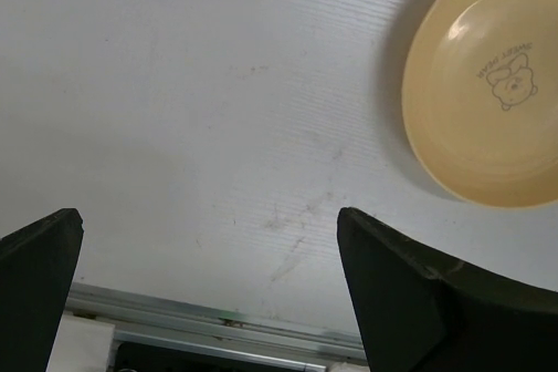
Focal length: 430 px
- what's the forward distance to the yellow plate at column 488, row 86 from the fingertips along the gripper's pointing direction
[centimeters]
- 17.4 cm.
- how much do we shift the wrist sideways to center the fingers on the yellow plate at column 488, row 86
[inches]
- 8.3 in right or so.
